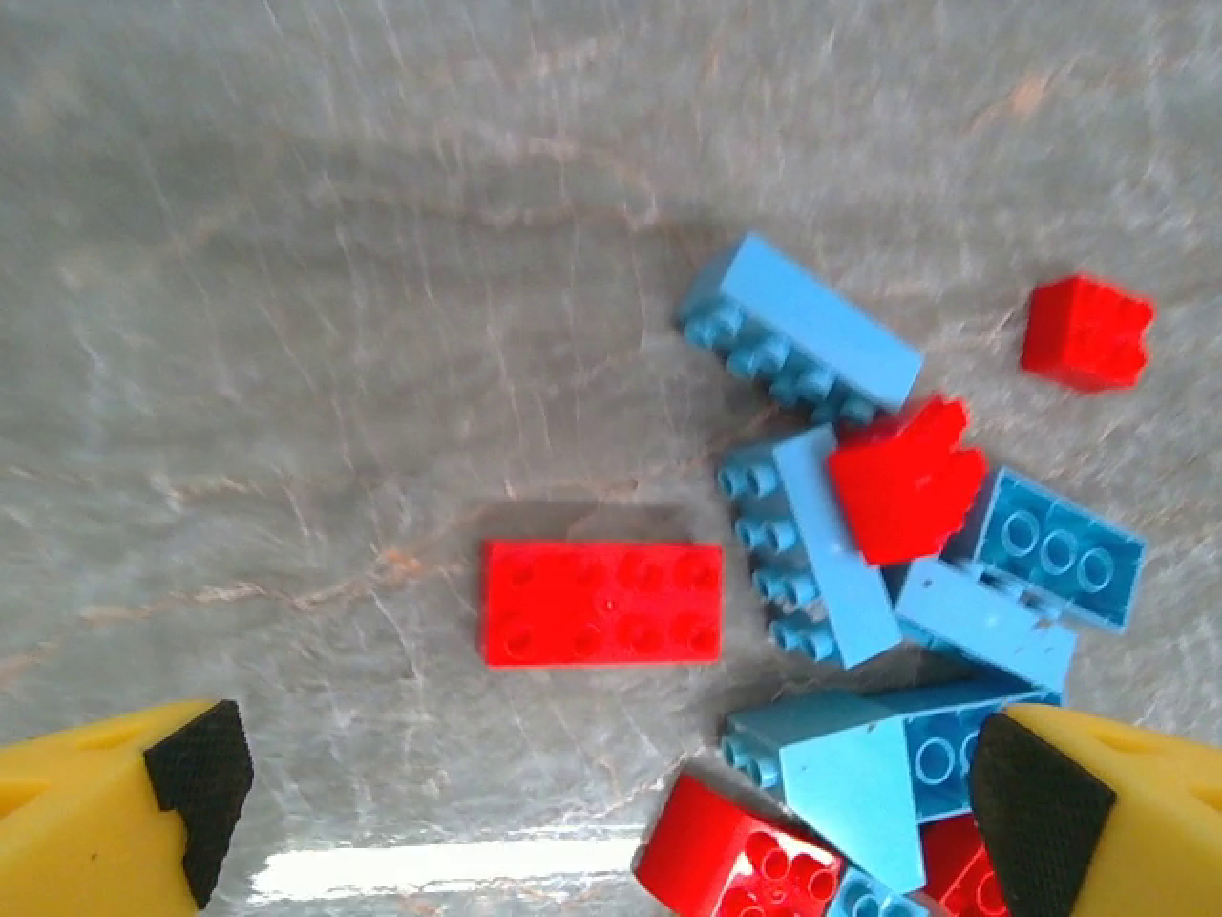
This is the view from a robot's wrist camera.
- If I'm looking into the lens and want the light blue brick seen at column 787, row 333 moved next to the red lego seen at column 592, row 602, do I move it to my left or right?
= right
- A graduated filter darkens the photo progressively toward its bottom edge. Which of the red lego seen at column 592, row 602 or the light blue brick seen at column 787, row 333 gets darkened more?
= the red lego
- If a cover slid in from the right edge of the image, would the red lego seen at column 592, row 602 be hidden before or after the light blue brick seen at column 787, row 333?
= after
